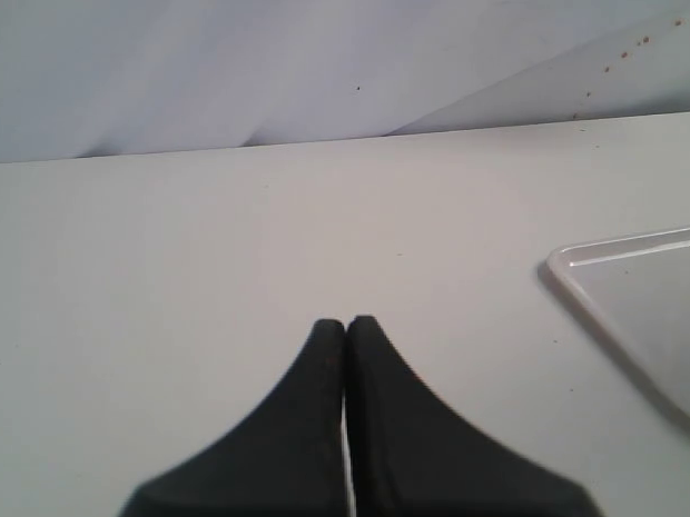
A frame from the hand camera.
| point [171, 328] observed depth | 17 in |
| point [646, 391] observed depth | 14 in |
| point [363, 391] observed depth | 3 in |
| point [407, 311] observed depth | 17 in |
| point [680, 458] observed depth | 12 in |
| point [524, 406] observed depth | 13 in |
